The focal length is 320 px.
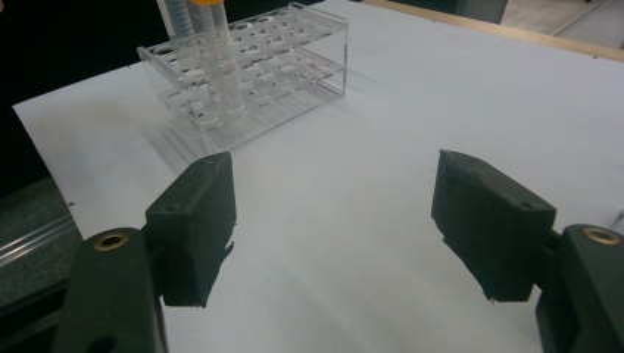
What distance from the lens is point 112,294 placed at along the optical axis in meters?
0.055

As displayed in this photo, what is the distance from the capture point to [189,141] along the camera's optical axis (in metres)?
0.280

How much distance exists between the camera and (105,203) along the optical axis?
0.761ft

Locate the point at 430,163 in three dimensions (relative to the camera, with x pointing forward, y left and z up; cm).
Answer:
(24.3, -9.0, 0.9)

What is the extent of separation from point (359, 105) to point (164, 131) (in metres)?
0.185

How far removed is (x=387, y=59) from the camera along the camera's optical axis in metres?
0.378

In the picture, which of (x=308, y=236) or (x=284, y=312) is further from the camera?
(x=308, y=236)

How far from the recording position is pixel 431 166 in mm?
241

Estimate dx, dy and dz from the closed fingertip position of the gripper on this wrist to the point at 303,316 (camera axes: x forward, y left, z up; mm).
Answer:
(52, 13, -66)

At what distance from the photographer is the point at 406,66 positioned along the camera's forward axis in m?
0.363

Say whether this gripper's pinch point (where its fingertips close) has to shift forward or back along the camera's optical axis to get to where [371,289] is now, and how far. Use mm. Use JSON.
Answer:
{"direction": "forward", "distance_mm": 62}

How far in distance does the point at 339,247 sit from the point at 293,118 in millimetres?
145

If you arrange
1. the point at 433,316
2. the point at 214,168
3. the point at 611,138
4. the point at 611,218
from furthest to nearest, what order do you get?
the point at 611,138 → the point at 611,218 → the point at 433,316 → the point at 214,168

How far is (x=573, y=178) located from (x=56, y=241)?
49.62 inches

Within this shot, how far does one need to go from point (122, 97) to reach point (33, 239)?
0.982m

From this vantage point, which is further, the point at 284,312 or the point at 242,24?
the point at 242,24

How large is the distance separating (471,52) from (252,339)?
388 mm

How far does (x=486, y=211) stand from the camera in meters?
0.074

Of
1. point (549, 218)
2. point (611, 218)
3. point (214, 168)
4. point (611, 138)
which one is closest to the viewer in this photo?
point (549, 218)

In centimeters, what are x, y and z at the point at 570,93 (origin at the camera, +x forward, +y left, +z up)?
(30.4, -24.7, 7.9)

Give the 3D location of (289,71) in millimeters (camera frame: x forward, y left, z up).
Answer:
(302, 21, 99)

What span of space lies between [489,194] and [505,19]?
292.2 cm

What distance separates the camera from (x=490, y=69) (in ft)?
1.135

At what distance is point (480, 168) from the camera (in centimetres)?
8.1

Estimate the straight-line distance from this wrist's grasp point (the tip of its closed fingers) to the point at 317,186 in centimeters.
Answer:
12.1

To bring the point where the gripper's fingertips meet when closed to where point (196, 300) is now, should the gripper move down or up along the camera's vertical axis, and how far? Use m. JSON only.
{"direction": "down", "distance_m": 0.022}

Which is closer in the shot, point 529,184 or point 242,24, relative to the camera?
point 529,184
